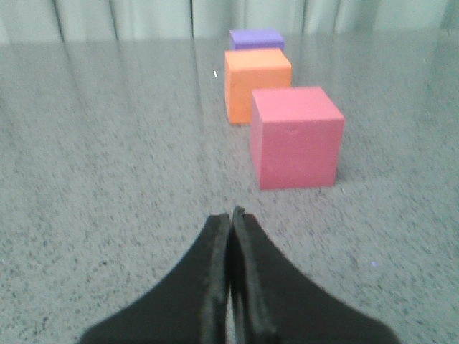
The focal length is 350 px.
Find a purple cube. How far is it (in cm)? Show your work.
Pixel: (268, 37)
Edges: (231, 39), (283, 39)
Size in the image = 283 - 231 = 52 px
Actual size ~ 6.5 cm
Distance = focal length * actual size / size in the image = 350 * 6.5 / 52 = 43.8 cm
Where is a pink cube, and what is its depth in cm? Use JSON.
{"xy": [297, 128], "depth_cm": 25.3}
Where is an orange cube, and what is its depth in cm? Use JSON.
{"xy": [257, 68], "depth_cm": 34.6}
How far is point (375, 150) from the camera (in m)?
0.326
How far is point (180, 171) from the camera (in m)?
0.304
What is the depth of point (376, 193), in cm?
27.4
